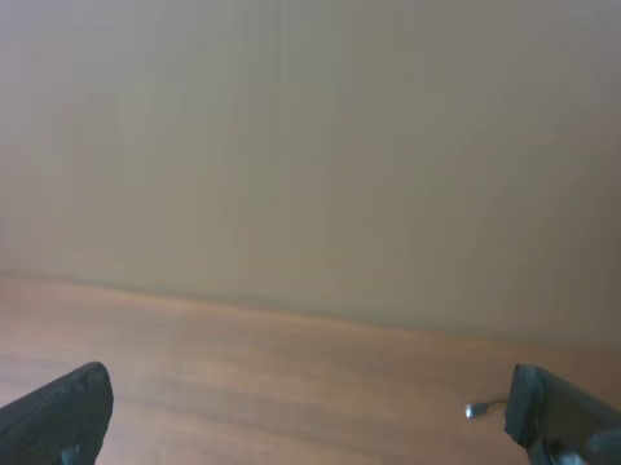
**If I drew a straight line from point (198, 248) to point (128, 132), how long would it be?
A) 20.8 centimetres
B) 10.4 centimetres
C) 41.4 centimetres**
A

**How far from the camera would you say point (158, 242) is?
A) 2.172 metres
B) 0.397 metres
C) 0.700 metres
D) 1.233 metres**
C

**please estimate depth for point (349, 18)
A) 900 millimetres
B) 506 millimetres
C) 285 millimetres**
B

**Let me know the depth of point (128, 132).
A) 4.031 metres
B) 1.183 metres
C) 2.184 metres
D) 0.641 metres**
D

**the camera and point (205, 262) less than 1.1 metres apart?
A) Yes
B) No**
A

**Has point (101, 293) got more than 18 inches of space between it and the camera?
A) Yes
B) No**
A

